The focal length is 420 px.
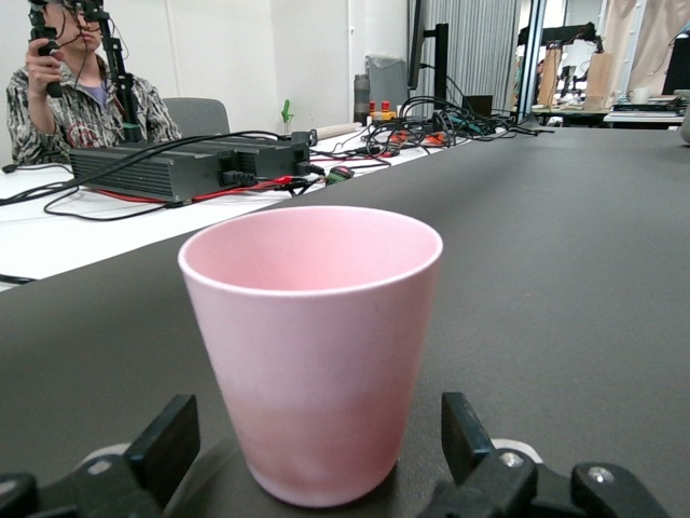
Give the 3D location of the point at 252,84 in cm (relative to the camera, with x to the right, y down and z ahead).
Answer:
(-61.0, -113.9, 265.2)

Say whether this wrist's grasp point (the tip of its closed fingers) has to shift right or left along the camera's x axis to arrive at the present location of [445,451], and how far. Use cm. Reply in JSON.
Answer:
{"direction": "right", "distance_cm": 4.4}

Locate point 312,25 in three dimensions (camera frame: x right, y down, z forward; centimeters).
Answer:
(-22.5, -146.9, 256.2)

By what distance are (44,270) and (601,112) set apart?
3.076m

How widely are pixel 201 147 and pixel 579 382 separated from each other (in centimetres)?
57.9

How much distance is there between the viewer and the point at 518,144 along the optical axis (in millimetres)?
1046

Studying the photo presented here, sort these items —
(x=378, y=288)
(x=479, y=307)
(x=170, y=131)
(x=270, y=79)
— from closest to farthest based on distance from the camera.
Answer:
(x=378, y=288) < (x=479, y=307) < (x=170, y=131) < (x=270, y=79)

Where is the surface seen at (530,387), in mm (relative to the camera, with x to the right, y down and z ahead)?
(81, 55, 184)

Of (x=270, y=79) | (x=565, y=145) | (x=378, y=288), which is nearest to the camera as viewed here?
(x=378, y=288)

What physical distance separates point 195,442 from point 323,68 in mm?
2790

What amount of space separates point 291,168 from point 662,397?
0.553m

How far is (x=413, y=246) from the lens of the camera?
0.449ft

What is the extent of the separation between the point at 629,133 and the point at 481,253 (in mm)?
1288

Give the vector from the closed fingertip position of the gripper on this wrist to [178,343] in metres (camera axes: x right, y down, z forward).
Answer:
(-0.080, -0.020, 0.057)

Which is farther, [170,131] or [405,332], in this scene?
[170,131]

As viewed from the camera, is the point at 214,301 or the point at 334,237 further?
the point at 334,237

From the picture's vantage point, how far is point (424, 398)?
0.588 ft

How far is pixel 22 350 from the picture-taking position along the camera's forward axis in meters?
0.218

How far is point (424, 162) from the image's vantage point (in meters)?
0.787

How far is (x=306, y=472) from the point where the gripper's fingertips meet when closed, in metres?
0.043

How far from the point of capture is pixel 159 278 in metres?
0.302

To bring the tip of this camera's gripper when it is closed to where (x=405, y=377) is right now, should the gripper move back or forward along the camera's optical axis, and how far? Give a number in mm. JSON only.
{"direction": "back", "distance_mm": 46}

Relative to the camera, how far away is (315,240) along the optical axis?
6.09 inches

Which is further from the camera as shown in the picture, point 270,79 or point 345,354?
point 270,79

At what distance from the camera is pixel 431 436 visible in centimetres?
15.9

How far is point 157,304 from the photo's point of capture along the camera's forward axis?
0.864 ft

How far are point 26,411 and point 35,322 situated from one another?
0.092 meters
